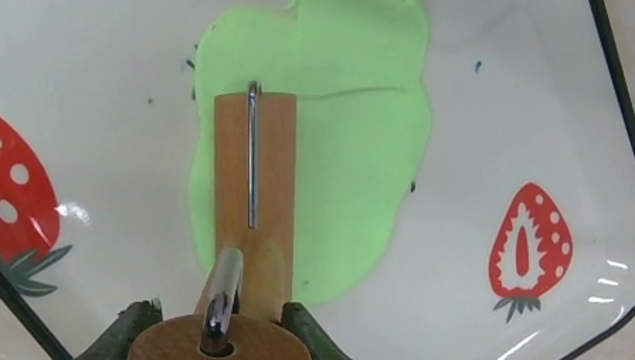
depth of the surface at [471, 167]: 290 mm
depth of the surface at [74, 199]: 231 mm
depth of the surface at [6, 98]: 214 mm
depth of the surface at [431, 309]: 303 mm
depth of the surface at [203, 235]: 253 mm
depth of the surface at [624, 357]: 360 mm
